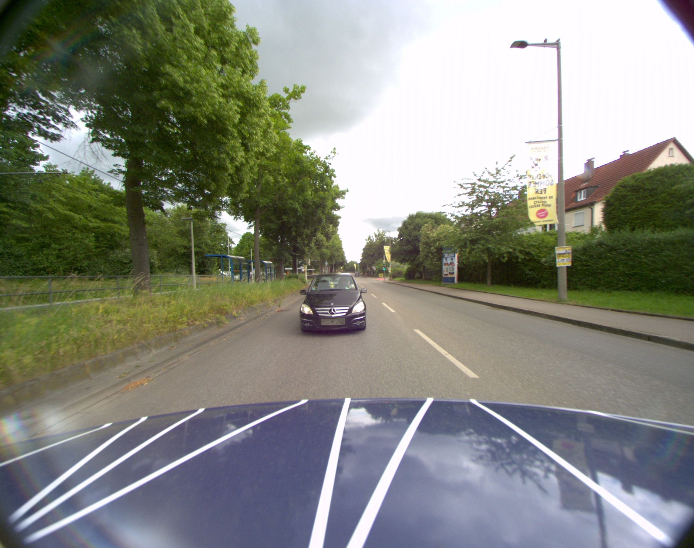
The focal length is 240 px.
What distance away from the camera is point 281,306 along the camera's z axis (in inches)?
459

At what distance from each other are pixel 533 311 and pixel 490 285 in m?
9.58

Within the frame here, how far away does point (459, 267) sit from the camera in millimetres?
27964

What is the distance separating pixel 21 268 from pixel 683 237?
3533cm

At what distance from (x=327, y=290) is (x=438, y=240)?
2034 cm

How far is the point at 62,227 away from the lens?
1839 cm

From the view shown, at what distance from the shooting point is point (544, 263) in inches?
588

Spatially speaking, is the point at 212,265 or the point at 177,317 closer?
the point at 177,317

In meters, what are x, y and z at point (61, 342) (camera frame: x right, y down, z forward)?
(-4.47, 1.02, 3.81)

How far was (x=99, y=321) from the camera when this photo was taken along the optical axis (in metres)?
5.21

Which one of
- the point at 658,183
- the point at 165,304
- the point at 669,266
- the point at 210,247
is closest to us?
the point at 165,304

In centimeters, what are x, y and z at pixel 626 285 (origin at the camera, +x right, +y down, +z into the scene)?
(1273, 41, 1115)

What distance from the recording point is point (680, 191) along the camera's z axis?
1036 centimetres

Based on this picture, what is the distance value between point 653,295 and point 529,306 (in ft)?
15.5

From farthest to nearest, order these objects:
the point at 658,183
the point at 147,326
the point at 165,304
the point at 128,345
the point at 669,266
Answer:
the point at 658,183
the point at 669,266
the point at 165,304
the point at 147,326
the point at 128,345

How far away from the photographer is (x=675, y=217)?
10500mm

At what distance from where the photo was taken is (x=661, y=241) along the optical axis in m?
9.77

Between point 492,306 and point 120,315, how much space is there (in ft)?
43.5

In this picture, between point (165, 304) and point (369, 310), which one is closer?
point (165, 304)

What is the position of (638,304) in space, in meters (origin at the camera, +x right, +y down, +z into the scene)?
(10.63, 1.02, 8.93)

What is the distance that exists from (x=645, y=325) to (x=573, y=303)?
3969 mm

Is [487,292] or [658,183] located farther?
[487,292]

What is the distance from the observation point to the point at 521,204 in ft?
53.3
